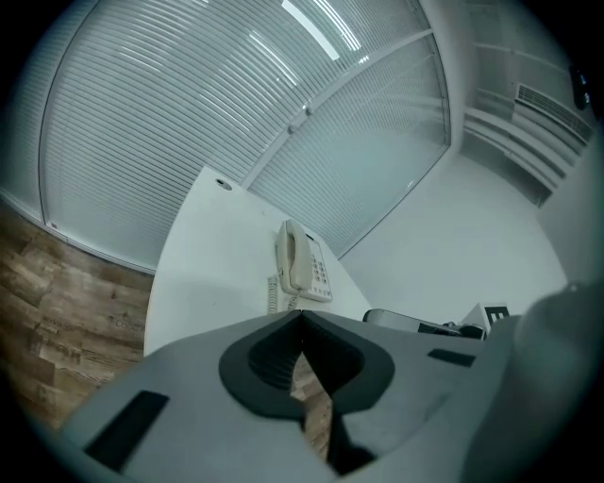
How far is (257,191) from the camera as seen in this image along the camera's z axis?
651 millimetres

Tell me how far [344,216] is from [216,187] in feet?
2.762

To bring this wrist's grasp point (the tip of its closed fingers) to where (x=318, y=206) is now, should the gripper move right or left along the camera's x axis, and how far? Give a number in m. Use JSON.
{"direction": "right", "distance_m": 0.089}

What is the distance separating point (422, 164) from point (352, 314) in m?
1.360

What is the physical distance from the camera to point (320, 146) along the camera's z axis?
609mm

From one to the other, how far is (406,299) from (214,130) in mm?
1544

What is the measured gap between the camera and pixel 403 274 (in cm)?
100.9

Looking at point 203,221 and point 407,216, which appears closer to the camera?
point 203,221

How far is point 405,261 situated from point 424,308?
410 mm

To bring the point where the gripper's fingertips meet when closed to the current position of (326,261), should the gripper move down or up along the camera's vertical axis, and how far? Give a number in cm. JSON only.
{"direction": "down", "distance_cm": 5.0}

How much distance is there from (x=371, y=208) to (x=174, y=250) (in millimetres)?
1189

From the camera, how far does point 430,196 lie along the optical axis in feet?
3.324

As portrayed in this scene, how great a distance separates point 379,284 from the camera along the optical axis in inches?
42.94

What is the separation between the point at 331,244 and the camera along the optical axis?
3.881 ft

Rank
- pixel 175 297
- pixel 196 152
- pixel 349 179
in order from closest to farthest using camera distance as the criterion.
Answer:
pixel 175 297 → pixel 196 152 → pixel 349 179

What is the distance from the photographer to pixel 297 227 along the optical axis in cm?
37.2

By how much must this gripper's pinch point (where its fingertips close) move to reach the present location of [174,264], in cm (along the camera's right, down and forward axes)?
(-18.4, -2.0, 4.5)

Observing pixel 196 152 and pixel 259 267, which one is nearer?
pixel 259 267

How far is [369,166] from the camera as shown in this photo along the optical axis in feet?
2.576

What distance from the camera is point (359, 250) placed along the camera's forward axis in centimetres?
127.9

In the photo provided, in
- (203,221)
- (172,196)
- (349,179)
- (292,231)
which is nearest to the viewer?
(203,221)

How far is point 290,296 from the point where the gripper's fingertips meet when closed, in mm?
195

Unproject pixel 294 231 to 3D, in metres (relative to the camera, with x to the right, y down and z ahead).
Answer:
(-0.019, -0.023, 0.349)

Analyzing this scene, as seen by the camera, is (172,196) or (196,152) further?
(172,196)

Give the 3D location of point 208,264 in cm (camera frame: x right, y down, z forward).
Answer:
(-15.2, 3.9, 20.3)

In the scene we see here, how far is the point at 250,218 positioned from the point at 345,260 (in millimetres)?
1092

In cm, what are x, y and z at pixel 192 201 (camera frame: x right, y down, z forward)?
(-25.2, -9.1, 27.5)
